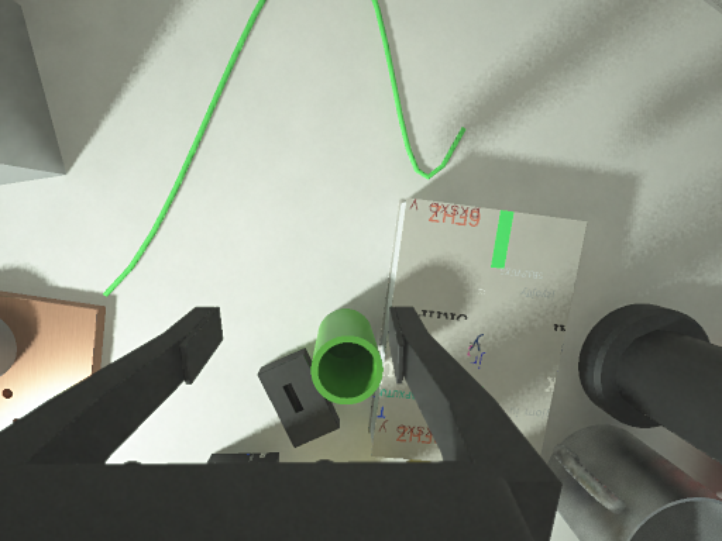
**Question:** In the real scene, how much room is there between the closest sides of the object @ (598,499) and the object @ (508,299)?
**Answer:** 0.9 cm

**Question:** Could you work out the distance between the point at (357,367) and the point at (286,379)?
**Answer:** 5.1 cm

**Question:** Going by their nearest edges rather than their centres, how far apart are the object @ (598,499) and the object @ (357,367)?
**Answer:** 14.2 cm

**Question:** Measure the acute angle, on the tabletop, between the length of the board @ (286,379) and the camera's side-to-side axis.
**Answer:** 67°

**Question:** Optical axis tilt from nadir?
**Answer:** 9°

